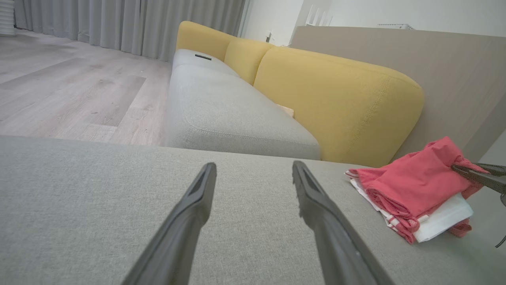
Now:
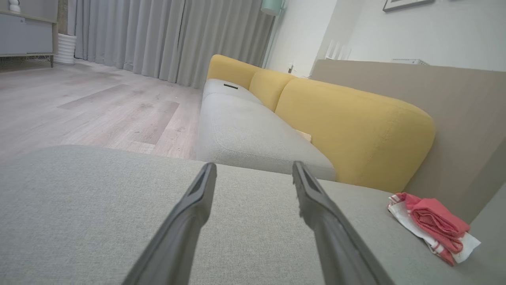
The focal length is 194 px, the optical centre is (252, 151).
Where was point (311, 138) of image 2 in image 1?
[294, 112]
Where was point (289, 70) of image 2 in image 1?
[267, 39]
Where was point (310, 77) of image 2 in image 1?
[291, 46]
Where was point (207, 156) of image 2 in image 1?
[175, 138]
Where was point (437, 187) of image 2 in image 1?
hidden
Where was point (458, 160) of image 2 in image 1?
[446, 131]
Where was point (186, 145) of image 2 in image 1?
[155, 126]
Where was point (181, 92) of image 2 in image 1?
[147, 66]
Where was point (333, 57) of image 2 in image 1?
[313, 23]
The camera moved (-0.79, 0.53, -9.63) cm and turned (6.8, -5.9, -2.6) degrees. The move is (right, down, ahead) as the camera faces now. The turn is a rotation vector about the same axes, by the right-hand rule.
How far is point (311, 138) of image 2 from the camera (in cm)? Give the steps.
Same point in image 1: (294, 112)
Lens distortion: small
With the camera's turn undone = (294, 112) rotated by (-6.8, 5.9, 2.6) degrees = (316, 137)
Disparity in x = 316 - 311 = 5 px, too small to triangulate
Estimated depth ~ 113.4 cm
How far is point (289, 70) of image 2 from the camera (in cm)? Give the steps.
Same point in image 1: (267, 39)
Lens distortion: small
With the camera's turn undone = (267, 39) rotated by (-6.8, 5.9, 2.6) degrees = (290, 68)
Disparity in y = 68 - 70 = -2 px, too small to triangulate
Estimated depth ~ 239.1 cm
